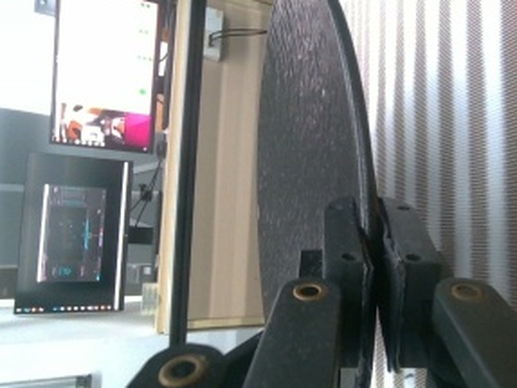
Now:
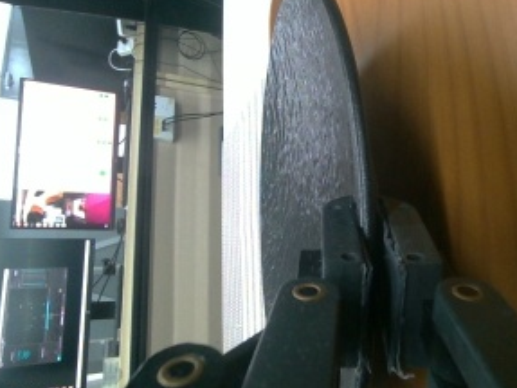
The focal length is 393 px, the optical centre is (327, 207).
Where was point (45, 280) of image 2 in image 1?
[85, 200]
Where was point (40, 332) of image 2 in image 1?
[80, 251]
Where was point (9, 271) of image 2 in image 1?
[49, 187]
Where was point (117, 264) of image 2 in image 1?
[155, 190]
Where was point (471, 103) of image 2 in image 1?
out of view
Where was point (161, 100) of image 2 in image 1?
[208, 12]
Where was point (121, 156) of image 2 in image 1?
[162, 75]
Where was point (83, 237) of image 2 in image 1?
[122, 158]
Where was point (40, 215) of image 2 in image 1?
[79, 132]
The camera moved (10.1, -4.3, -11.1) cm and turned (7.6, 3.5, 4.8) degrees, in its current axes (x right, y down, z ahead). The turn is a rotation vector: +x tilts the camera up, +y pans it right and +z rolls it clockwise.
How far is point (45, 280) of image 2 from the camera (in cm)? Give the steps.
Same point in image 1: (85, 200)
Lens distortion: small
Without the rotation = (85, 200) rotated by (-7.6, -3.5, -4.8) degrees = (50, 276)
Parallax in x = 50 - 45 = 5 px, too small to triangulate
Depth by eye ≈ 152.4 cm
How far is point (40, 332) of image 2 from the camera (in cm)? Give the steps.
Same point in image 1: (80, 251)
Lens distortion: small
Without the rotation = (80, 251) rotated by (-7.6, -3.5, -4.8) degrees = (45, 331)
Parallax in x = 45 - 40 = 5 px, too small to triangulate
Depth by eye ≈ 148.5 cm
